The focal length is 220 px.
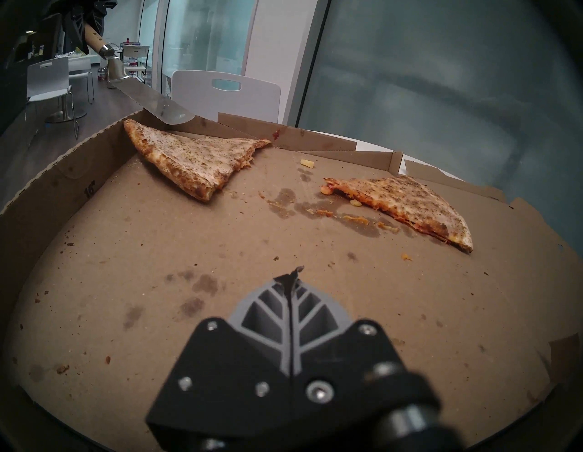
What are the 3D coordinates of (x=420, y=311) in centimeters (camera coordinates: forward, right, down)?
(15.5, 9.9, 6.8)

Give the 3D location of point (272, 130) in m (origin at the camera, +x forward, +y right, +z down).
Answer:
(0.365, -0.026, -0.152)

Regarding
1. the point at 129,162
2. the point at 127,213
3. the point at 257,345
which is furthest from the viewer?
the point at 129,162

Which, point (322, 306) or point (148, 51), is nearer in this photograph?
point (322, 306)

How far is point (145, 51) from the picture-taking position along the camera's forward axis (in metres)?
3.030

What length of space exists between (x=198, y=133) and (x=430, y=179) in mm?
464

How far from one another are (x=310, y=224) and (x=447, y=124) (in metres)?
0.739

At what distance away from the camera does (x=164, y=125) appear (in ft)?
0.964

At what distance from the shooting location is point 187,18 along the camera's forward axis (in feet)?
6.642

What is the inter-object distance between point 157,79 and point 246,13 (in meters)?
2.336

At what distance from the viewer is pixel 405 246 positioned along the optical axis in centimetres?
22.2

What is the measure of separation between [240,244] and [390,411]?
145 millimetres

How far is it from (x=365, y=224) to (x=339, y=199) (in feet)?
0.163

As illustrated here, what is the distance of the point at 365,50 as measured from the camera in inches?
30.53

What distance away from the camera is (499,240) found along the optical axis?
0.982 ft

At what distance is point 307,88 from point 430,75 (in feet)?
1.881

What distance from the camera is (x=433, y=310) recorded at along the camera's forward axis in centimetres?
15.9

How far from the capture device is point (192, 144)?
0.848 feet

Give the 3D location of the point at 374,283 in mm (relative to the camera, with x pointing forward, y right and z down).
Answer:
(169, 67, 49)

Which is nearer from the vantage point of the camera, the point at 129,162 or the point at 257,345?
the point at 257,345

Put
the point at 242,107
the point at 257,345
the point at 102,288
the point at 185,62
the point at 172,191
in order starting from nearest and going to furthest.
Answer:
the point at 257,345, the point at 102,288, the point at 172,191, the point at 242,107, the point at 185,62

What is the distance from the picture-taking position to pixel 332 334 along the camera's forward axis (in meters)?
0.070

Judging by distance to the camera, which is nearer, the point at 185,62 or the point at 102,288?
the point at 102,288
